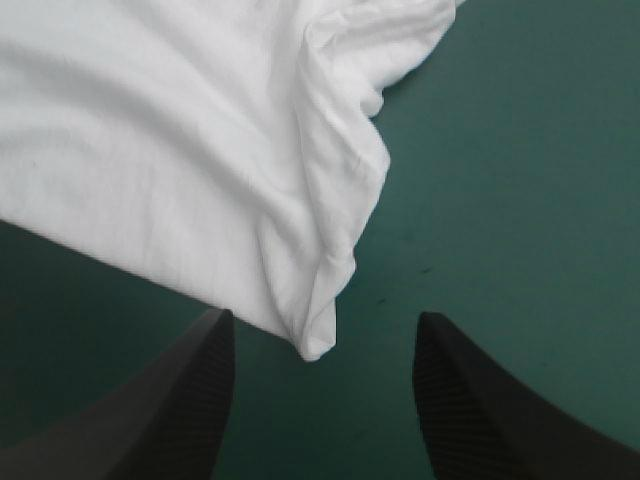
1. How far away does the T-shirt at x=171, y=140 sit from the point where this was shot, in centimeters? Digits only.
29.2
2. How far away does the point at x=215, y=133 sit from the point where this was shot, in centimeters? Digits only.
28.6
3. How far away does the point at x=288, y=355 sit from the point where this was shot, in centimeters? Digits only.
29.4
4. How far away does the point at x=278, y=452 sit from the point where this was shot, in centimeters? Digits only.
29.2
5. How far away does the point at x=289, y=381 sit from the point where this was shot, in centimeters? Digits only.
29.3
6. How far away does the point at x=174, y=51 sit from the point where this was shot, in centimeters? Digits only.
29.5
